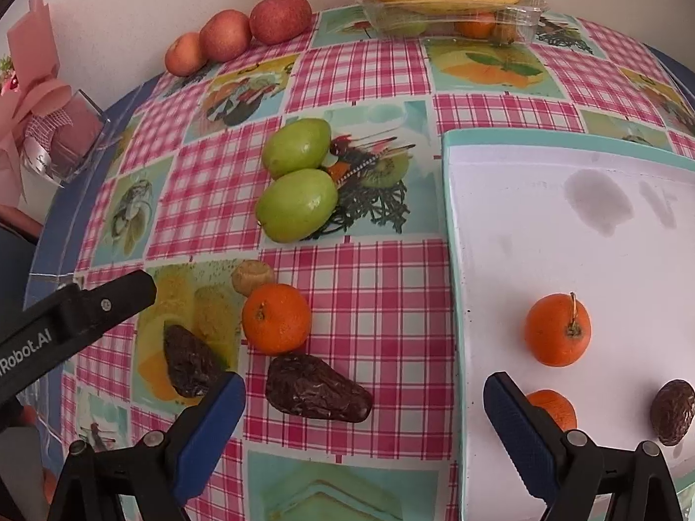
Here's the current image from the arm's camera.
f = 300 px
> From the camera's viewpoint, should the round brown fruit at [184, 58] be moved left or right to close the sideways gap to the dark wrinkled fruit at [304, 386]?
right
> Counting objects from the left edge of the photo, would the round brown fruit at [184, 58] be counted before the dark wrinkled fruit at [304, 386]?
yes
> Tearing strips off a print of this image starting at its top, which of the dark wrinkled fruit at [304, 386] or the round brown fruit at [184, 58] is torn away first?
the round brown fruit
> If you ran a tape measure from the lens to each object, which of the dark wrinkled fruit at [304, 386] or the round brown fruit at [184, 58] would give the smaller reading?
the dark wrinkled fruit
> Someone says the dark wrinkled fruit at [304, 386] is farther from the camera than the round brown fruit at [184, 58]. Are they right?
no
